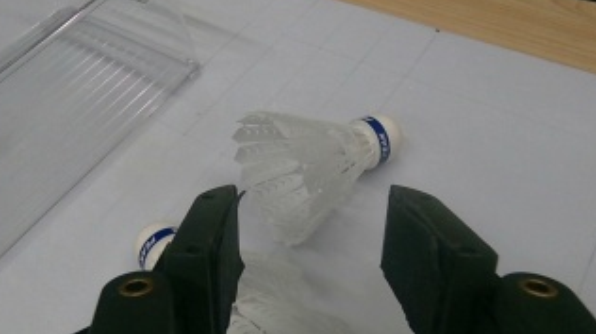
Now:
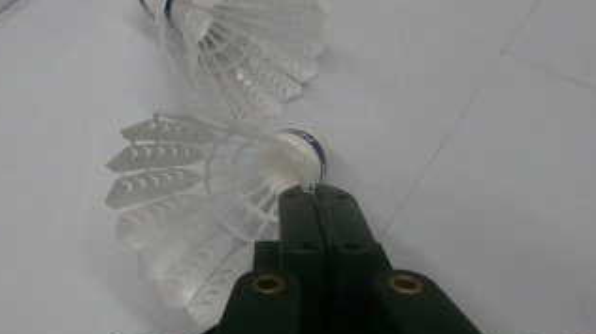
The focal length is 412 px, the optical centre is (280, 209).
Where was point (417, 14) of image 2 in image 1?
hidden
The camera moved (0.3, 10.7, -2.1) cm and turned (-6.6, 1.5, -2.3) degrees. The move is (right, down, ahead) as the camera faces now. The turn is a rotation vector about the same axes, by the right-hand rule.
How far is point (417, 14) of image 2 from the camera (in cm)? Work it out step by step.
Match in image 1: hidden, so can't triangulate
Depth by eye ≈ 20.7 cm
